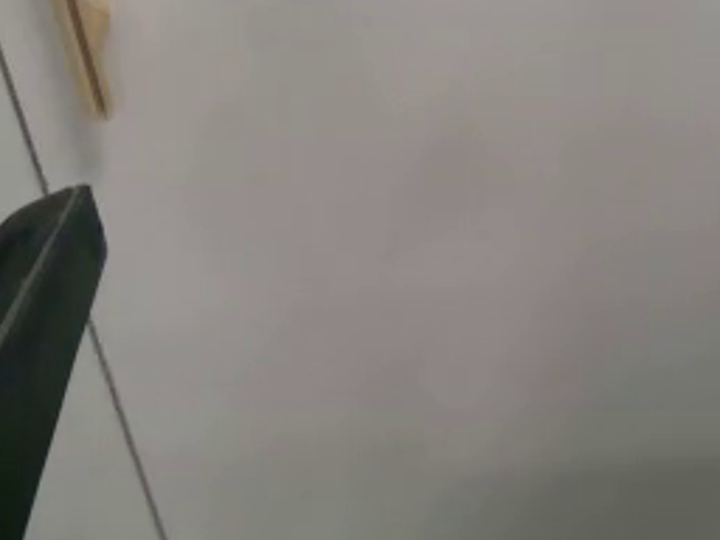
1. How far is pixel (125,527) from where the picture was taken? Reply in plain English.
About 22.3 in from the camera.
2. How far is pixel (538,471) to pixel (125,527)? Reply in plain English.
Just about 10.0 in.
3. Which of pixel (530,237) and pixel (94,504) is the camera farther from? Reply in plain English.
The more distant is pixel (94,504).
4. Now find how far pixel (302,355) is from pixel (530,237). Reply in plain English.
approx 5.1 in
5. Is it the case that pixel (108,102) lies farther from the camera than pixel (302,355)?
no
